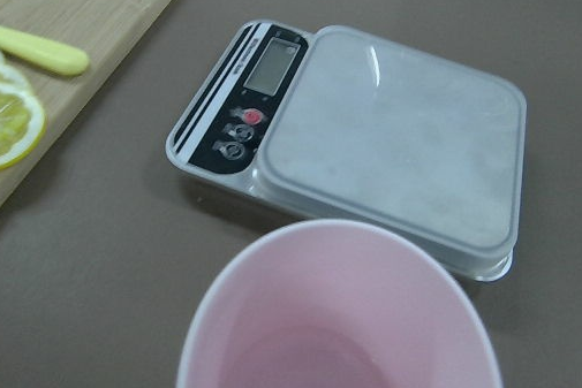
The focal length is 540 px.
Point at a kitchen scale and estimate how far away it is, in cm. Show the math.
Location: (334, 122)
Edge pixels: (209, 76), (520, 191)
Apparent size = √((520 - 209)² + (191 - 76)²) = 332 px
Actual size ≈ 19.8 cm
Depth = focal length × actual size / apparent size = 540 × 19.8 / 332 = 32.2 cm
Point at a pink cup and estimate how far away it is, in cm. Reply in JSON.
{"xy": [332, 336], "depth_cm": 18.6}
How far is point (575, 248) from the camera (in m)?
0.33
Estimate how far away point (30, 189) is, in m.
0.30
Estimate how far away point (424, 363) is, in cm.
16.1
